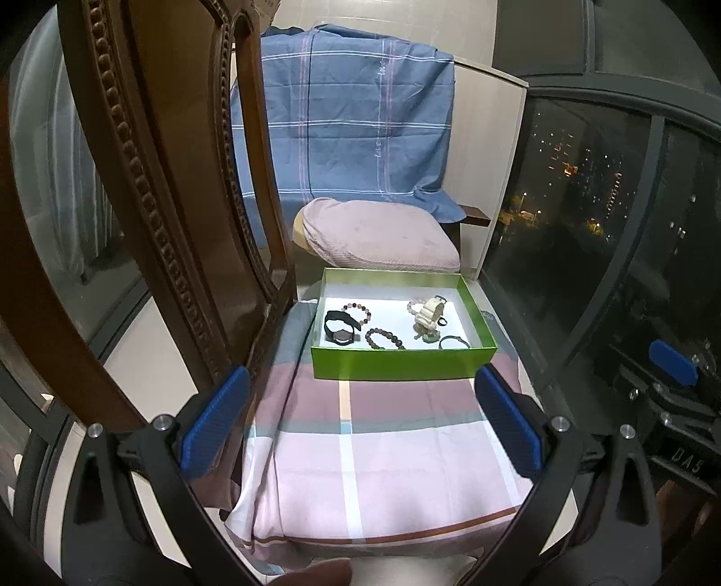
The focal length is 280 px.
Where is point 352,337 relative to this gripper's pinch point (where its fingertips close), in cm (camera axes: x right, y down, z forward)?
(-1.2, 5.2, 33.6)

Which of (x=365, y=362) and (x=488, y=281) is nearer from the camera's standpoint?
(x=365, y=362)

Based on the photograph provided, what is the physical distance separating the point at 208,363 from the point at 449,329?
418 mm

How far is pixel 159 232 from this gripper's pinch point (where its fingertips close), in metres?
0.163

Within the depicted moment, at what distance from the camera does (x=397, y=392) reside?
15.21 inches

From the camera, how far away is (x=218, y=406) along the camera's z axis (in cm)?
7.9

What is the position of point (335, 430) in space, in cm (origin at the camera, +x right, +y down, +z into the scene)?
(-3.1, 19.1, 32.9)

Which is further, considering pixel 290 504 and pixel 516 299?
pixel 516 299

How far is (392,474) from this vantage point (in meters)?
0.280

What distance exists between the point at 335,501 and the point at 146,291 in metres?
1.278

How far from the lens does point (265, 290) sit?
0.362 meters

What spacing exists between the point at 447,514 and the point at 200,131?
0.485 m

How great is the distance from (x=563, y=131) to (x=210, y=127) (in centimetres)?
118.2

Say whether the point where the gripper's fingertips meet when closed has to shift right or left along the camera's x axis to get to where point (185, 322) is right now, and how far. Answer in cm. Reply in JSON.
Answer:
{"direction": "left", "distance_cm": 14.2}

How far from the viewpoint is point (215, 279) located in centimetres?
24.4

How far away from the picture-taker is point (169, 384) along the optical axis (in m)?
0.738

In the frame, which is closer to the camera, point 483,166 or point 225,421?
point 225,421

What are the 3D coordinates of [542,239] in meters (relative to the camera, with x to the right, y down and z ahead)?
(0.758, -0.195, 0.959)

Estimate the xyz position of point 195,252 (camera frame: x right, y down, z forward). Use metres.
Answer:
(-0.142, -0.029, 0.208)

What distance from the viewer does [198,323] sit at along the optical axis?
20.7 cm

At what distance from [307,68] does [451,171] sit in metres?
0.761

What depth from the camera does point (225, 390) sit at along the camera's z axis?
8.6 cm

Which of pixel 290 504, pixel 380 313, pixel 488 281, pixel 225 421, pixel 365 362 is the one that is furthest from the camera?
pixel 488 281

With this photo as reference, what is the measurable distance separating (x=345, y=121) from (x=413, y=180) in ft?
1.240

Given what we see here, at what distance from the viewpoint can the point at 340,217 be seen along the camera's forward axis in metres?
0.704

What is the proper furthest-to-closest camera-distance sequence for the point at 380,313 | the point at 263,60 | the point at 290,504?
the point at 263,60 → the point at 380,313 → the point at 290,504

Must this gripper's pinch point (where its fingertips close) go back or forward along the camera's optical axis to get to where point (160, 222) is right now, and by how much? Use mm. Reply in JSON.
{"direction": "forward", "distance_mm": 28}
